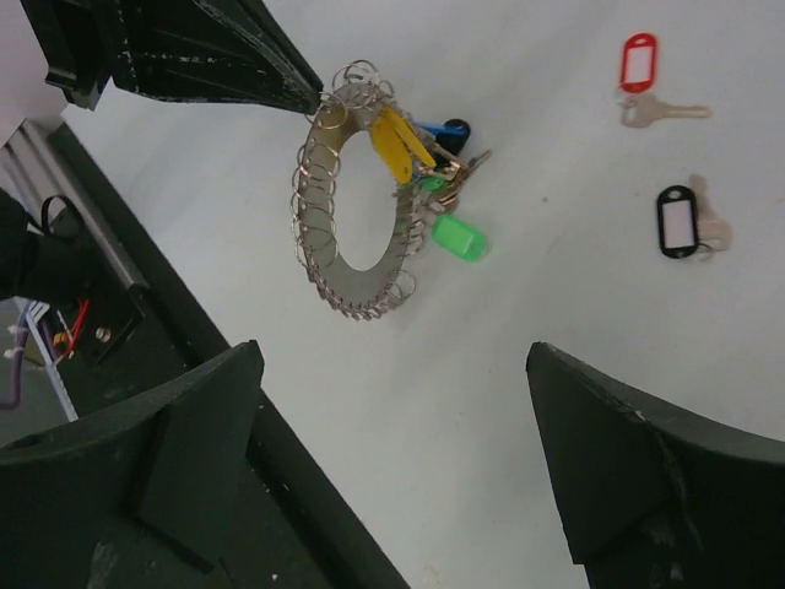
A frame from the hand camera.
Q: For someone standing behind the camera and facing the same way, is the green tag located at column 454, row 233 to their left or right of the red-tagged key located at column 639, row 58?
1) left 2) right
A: 1) left
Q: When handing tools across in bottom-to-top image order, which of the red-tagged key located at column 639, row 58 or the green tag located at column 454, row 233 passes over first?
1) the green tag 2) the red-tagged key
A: 1) the green tag
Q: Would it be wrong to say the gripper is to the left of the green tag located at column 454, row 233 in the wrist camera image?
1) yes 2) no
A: 2) no
